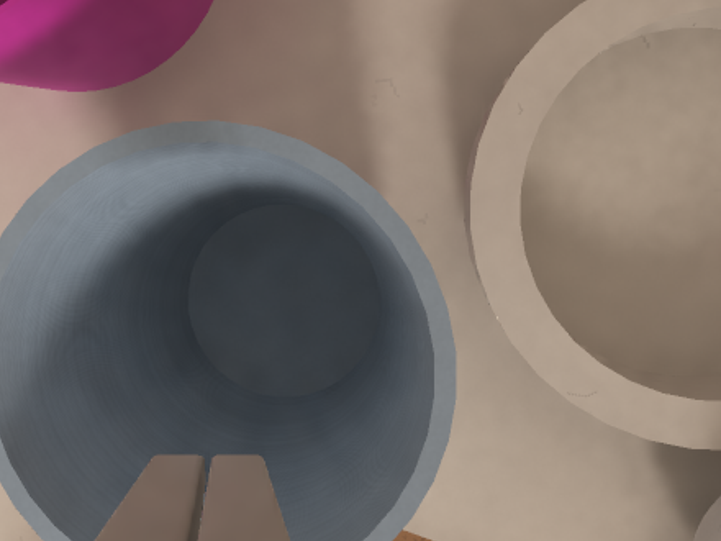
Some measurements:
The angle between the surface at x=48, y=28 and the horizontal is 88°.
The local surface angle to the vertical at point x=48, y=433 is 8°.
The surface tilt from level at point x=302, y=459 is 82°.
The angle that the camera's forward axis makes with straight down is 6°.
